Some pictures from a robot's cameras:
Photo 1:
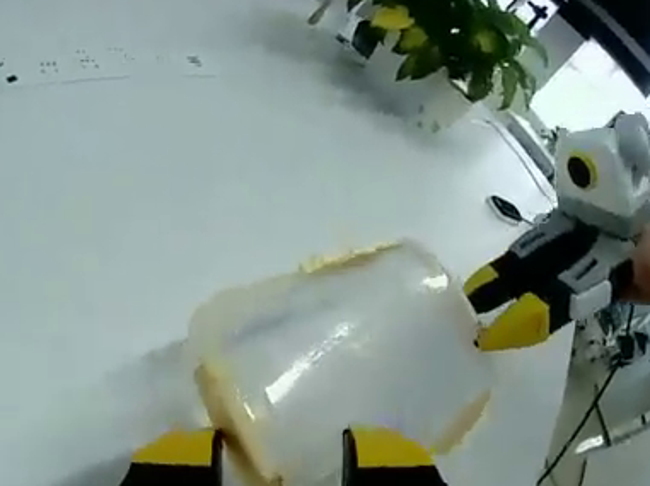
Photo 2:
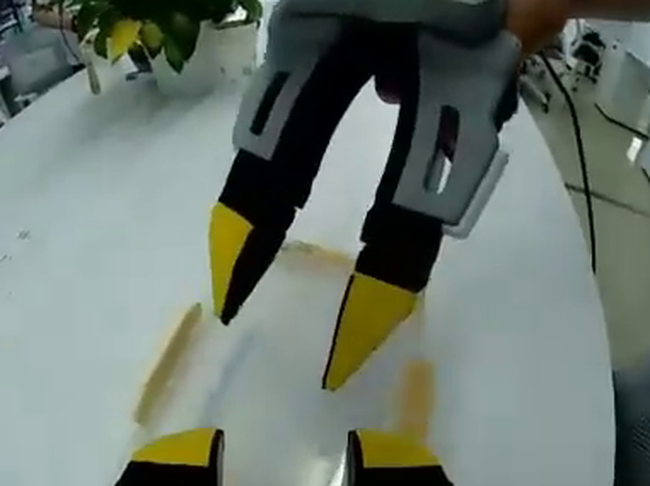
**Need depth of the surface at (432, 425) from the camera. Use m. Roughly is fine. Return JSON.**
{"result_m": 0.19}

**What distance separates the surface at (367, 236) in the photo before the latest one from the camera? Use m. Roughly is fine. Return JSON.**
{"result_m": 0.33}

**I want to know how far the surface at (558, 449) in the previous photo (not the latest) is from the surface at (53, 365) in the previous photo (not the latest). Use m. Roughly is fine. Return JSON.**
{"result_m": 2.76}

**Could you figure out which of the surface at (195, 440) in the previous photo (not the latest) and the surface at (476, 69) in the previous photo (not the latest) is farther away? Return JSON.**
{"result": "surface at (476, 69) in the previous photo (not the latest)"}

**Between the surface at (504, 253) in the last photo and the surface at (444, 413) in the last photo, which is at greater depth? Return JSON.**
{"result": "surface at (504, 253) in the last photo"}

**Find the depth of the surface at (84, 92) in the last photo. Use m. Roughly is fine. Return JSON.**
{"result_m": 0.66}

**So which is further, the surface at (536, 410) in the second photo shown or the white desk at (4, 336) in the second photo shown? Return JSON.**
{"result": "white desk at (4, 336) in the second photo shown"}

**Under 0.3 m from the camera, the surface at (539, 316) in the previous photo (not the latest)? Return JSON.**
{"result": true}

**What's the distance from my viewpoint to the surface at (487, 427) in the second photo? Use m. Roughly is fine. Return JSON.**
{"result_m": 0.19}

